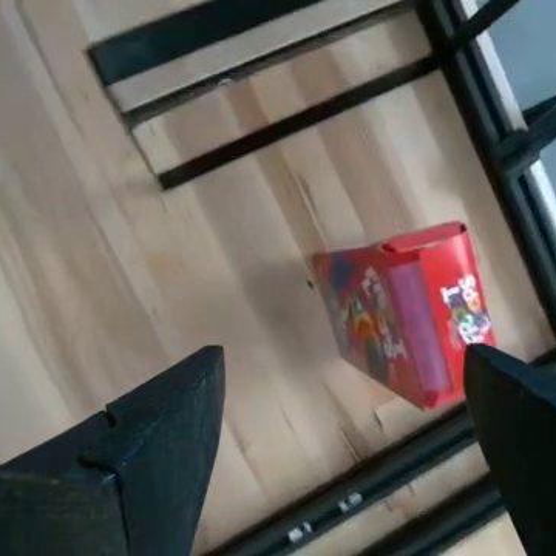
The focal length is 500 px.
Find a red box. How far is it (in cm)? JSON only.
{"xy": [402, 284], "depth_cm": 21.2}
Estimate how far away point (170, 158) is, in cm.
30.3
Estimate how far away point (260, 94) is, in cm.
31.3
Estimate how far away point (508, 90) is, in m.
0.336
